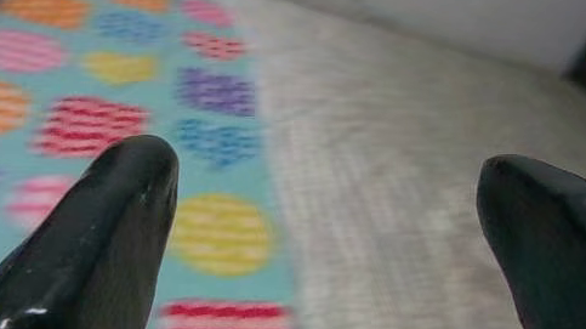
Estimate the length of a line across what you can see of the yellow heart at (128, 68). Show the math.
Actual size ≈ 11.2 cm
Edge pixels: (86, 68), (157, 68)
Apparent size = 157 − 86 = 71 px
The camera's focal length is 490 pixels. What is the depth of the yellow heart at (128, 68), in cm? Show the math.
Depth = focal length × actual size / apparent size = 490 × 11.2 / 71 = 77.3 cm
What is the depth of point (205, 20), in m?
1.062
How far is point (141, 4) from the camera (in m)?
1.001
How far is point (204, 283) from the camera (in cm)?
52.3
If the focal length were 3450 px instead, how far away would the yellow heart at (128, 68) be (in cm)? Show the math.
Depth = focal length × actual size / apparent size = 3450 × 11.2 / 71 = 544.2 cm
